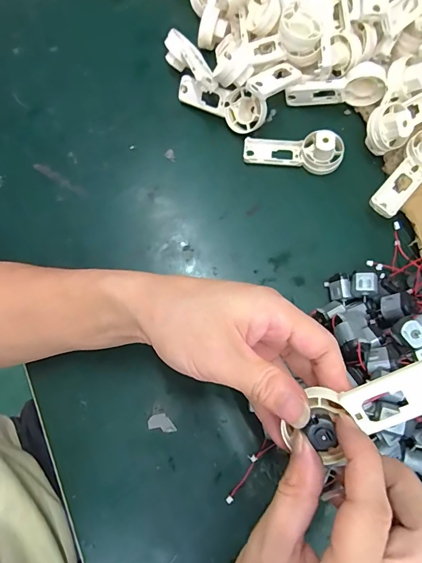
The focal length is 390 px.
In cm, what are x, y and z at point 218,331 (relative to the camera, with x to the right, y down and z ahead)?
(0.4, 2.7, 20.9)

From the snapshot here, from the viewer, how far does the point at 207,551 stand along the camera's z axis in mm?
280

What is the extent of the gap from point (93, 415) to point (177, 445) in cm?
7.3

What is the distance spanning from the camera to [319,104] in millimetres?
400

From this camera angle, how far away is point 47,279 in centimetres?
26.8

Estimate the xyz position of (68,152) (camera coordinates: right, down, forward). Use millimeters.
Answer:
(-144, -130, 398)

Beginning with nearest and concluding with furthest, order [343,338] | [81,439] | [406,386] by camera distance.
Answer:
[406,386], [343,338], [81,439]

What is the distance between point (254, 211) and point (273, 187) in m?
0.032

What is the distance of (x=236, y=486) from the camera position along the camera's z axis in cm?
29.3

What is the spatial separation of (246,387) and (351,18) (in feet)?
1.232

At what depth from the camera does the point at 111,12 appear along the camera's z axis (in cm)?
46.3

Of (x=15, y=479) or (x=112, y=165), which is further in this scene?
(x=112, y=165)

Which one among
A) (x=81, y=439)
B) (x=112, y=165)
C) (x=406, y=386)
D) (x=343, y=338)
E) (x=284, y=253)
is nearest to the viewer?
(x=406, y=386)

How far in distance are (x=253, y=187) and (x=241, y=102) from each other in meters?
0.086

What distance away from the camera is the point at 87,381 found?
322 mm

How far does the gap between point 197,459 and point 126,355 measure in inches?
4.00

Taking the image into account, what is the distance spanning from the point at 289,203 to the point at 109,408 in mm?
246

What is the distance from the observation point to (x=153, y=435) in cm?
31.0

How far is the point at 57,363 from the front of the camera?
1.054 feet

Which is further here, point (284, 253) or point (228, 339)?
point (284, 253)

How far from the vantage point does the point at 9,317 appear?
26.8 cm

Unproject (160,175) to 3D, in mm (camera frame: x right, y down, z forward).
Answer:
(-50, -105, 389)

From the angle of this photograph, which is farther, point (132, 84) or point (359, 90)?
point (132, 84)
